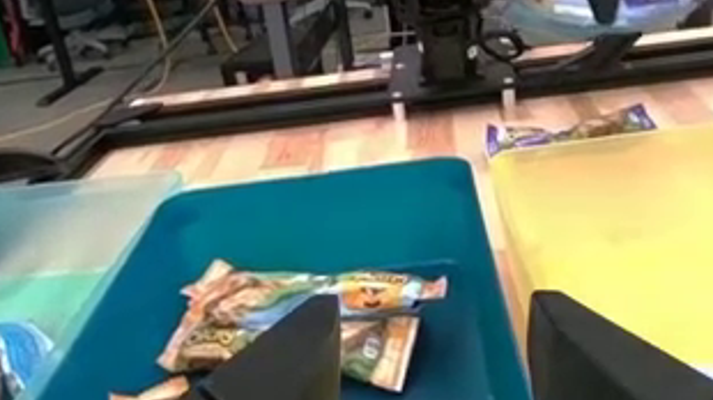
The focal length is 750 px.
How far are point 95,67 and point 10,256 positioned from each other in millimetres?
4157

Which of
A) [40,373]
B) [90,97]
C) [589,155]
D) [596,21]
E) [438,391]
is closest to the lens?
[40,373]

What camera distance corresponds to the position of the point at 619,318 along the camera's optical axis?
1.263 feet

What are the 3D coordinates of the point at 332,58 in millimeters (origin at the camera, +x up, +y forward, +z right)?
(532, 2809, -90)

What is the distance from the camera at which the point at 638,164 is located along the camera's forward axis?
50.3 cm

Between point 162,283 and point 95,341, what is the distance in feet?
0.28

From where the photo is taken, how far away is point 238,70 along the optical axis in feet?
8.20

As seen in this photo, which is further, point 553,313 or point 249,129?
point 249,129

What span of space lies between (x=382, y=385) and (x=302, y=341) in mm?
277

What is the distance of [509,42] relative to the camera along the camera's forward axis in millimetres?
767

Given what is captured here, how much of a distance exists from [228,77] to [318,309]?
2.49 m

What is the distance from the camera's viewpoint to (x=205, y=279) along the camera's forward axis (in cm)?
44.7

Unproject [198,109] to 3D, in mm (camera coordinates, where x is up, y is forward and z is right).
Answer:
(102, 841, -176)

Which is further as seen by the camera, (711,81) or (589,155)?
(711,81)

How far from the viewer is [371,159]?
2.152 feet

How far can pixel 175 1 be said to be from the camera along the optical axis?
4156 mm

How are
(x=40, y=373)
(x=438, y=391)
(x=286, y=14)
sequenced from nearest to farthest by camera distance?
1. (x=40, y=373)
2. (x=438, y=391)
3. (x=286, y=14)

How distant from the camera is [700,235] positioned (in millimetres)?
446

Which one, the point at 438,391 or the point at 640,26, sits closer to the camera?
the point at 438,391

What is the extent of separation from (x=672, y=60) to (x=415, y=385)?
1.695ft

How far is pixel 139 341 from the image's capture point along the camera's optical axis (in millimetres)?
386

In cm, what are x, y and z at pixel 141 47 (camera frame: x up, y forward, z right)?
(90.4, 442.3, -126.9)

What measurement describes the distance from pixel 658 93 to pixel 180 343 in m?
0.52
